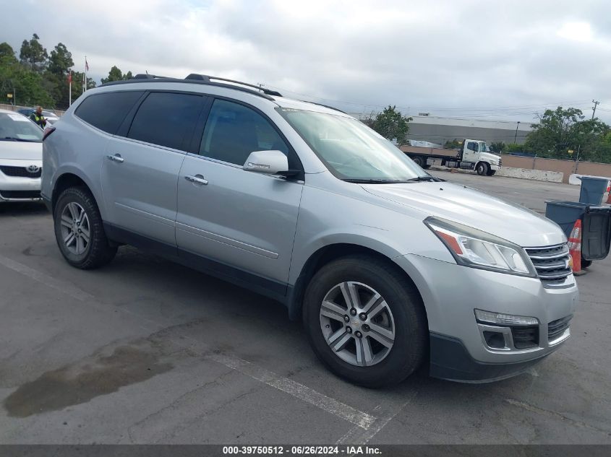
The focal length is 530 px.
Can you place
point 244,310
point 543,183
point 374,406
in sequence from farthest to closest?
1. point 543,183
2. point 244,310
3. point 374,406

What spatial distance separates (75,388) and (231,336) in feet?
4.17

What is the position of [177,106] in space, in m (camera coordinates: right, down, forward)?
(-1.15, -1.10, 4.74)

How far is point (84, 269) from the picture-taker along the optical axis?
550cm

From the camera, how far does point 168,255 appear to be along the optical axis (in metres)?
4.70

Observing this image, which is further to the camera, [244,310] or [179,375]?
[244,310]

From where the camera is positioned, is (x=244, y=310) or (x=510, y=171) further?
(x=510, y=171)

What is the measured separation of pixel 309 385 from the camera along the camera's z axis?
11.4 ft

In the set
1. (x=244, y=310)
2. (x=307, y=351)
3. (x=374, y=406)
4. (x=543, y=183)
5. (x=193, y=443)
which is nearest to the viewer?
(x=193, y=443)

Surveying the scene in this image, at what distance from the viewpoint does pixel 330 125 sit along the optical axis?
14.7 ft

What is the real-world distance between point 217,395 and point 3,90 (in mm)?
66568

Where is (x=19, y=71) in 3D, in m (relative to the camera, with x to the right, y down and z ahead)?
(-33.83, -18.59, 62.66)

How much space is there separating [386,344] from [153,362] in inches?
62.9

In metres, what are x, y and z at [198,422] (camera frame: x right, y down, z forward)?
(-0.60, 1.09, 2.96)

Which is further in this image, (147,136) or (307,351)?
(147,136)

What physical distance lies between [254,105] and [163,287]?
2123 millimetres

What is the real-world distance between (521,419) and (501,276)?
0.98 metres

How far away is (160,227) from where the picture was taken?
4602 mm

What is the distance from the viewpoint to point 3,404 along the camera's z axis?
3.01 meters

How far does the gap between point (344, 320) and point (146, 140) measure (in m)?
2.58

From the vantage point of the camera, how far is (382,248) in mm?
3281

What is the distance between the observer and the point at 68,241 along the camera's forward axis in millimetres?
5578

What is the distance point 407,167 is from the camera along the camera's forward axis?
15.3 feet
